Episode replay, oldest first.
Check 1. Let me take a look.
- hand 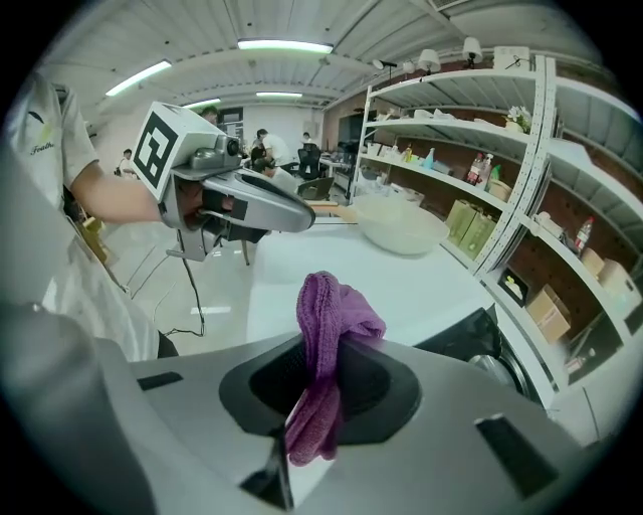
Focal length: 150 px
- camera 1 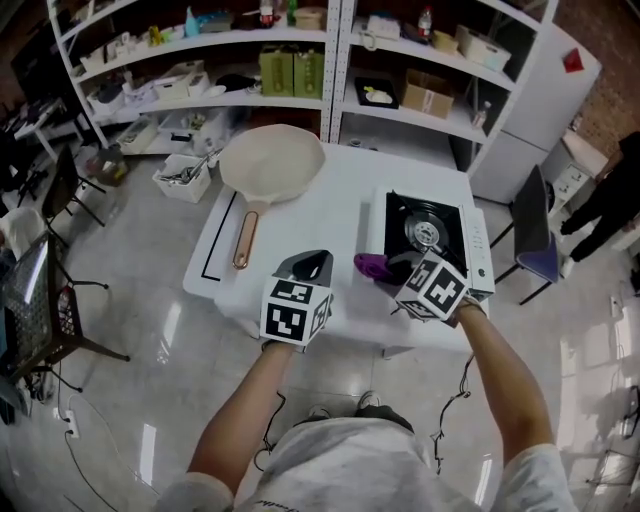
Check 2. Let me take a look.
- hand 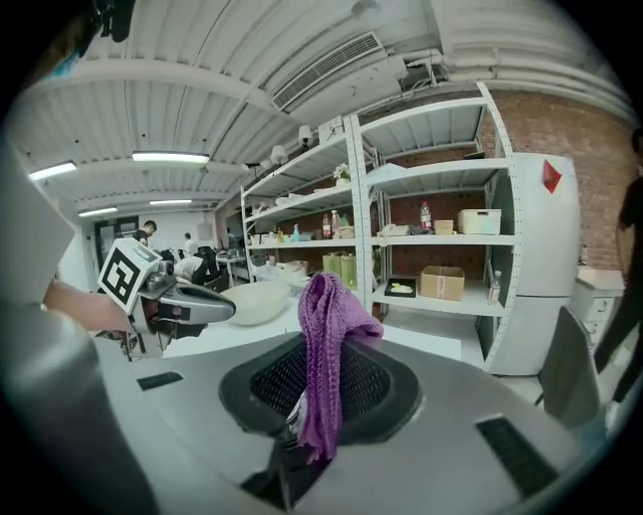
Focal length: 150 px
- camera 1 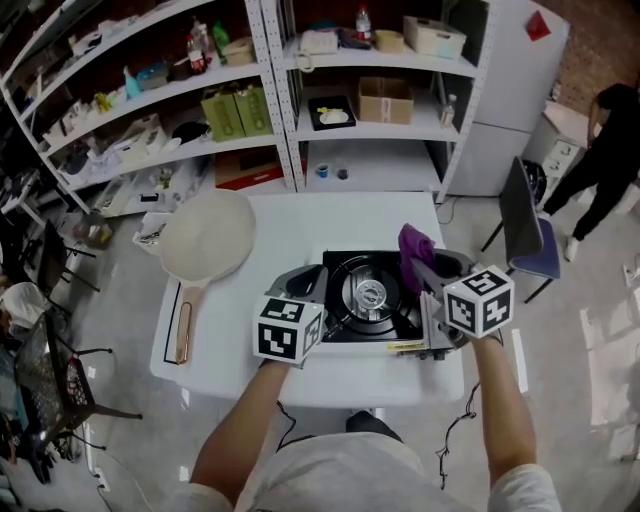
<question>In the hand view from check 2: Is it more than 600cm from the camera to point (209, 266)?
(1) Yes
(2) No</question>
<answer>(2)</answer>
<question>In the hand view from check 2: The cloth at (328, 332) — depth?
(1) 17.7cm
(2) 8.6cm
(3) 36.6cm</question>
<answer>(2)</answer>
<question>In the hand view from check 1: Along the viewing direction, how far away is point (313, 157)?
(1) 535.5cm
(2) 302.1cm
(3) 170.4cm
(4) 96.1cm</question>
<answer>(2)</answer>
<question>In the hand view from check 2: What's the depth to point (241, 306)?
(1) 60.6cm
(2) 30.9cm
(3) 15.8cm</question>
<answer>(1)</answer>
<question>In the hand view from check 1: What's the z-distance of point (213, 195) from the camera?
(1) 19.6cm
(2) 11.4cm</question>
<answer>(2)</answer>
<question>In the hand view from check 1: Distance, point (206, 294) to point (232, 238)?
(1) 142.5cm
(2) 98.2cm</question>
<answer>(1)</answer>
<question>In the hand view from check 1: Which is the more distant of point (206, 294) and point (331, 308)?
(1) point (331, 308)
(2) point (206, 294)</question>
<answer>(2)</answer>
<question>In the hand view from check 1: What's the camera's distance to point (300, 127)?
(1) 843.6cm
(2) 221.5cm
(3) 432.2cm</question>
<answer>(3)</answer>
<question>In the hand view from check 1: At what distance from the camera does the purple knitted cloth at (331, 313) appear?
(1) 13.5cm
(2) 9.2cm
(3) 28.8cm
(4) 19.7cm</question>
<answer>(2)</answer>
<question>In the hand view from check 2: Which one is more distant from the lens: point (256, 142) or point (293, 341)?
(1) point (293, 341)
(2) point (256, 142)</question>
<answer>(2)</answer>
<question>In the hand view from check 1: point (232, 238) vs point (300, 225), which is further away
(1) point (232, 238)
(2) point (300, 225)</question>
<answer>(1)</answer>
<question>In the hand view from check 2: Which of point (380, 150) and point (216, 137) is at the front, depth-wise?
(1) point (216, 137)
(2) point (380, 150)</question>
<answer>(2)</answer>
